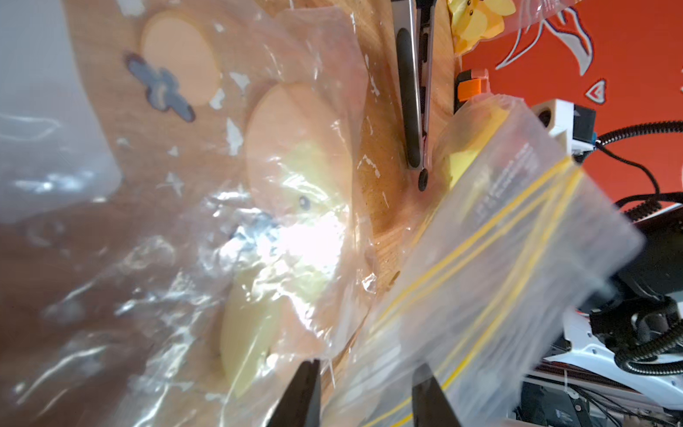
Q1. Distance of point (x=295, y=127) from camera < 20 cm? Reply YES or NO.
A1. YES

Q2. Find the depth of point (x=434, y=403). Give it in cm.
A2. 7.3 cm

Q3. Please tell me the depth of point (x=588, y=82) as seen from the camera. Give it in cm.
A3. 54.9 cm

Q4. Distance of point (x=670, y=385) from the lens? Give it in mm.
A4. 281 mm

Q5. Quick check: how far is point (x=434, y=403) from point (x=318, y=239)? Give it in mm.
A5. 109 mm

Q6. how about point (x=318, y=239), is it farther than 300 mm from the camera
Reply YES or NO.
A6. NO

